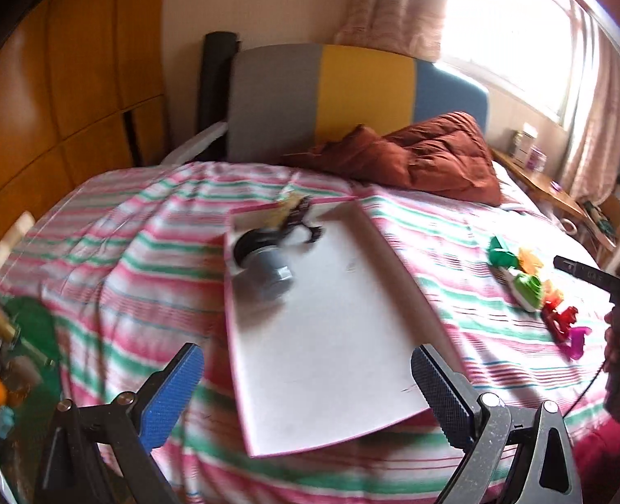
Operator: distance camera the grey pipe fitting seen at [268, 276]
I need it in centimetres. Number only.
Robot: 23.8
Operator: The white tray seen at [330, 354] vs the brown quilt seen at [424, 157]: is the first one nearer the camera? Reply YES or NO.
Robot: YES
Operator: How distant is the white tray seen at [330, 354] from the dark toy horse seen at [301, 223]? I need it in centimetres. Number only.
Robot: 16.9
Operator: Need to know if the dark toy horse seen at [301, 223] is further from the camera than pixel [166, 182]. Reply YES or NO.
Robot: NO
